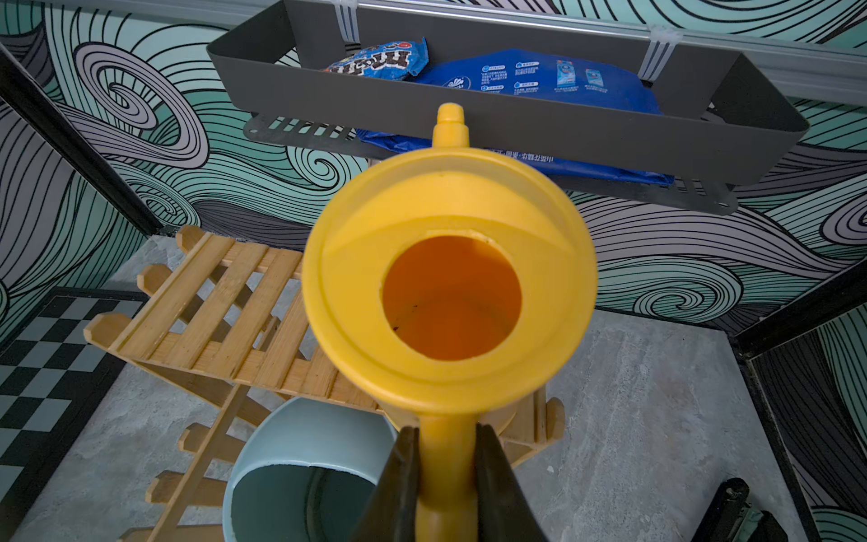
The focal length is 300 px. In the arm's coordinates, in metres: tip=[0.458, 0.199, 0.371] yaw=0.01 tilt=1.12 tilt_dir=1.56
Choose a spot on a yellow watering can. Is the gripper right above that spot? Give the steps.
Yellow watering can: pixel (393, 279)
Where the gripper would land: (443, 440)
Offset right in the image ≈ -0.018 m
Offset up in the image ≈ 0.038 m
Image right, in the arm's axes = (cos(yaw), sin(yaw)) = (cos(0.01), sin(0.01)) = (1.000, 0.010)
Image up, in the arm's axes = (-sin(yaw), cos(yaw)) = (-0.010, 1.000)
Move = offset right * image right + offset up * image up = -0.018 * (1.000, 0.010) + 0.038 * (-0.010, 1.000) = (-0.018, 0.038) m
New position = tip + move = (0.458, 0.199) + (-0.018, 0.038) = (0.440, 0.237) m
Distance to move = sqrt((-0.018)^2 + 0.038^2) = 0.042 m
Lined up (within 0.02 m)? 0.042 >= 0.02, so no
